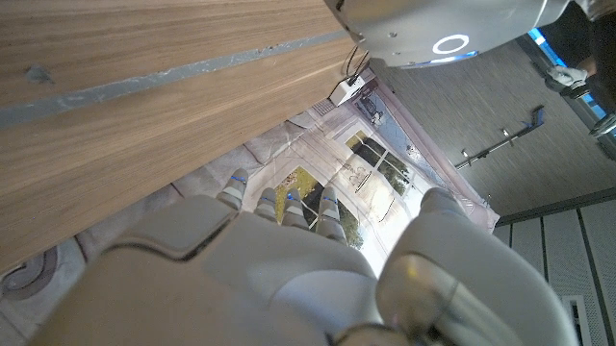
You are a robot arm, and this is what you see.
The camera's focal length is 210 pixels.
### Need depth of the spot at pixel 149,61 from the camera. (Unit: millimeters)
Close to 212 mm.

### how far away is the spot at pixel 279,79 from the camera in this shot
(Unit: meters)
About 0.422 m.

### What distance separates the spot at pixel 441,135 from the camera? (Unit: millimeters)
It's about 1812 mm away.

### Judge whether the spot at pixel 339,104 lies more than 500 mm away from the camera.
yep

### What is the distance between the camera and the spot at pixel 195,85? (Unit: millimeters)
Its depth is about 279 mm.

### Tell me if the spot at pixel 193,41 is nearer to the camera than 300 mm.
yep

